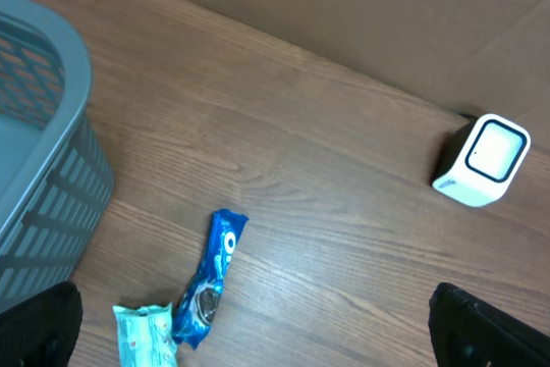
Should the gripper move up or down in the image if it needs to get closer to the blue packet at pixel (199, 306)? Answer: Down
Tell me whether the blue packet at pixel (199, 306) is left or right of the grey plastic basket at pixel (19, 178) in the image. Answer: Right
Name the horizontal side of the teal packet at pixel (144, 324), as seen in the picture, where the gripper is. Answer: Right
